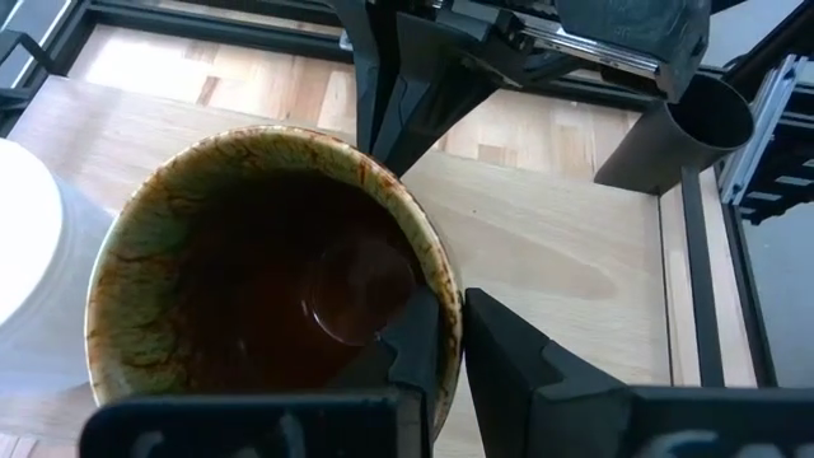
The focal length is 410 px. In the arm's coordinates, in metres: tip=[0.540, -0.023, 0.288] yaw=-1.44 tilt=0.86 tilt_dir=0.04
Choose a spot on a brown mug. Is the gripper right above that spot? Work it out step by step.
Brown mug: at (255, 293)
Spot straight below the gripper: (448, 305)
Offset right in the image ~ -0.064 m
Offset up in the image ~ 0.019 m
Image right, in the arm's axes = (cos(yaw), sin(yaw)) = (cos(-1.44), sin(-1.44)) = (0.130, -0.991)
Image up, in the arm's axes = (-sin(yaw), cos(yaw)) = (0.991, 0.130)
Move = offset right * image right + offset up * image up = -0.064 * (0.130, -0.991) + 0.019 * (0.991, 0.130) = (0.011, 0.066) m
New position = tip + move = (0.540, -0.023) + (0.011, 0.066) = (0.551, 0.043) m
Length of the move = sqrt(0.011**2 + 0.066**2) = 0.067 m
Lined up (within 0.02 m)? 0.067 >= 0.02, so no
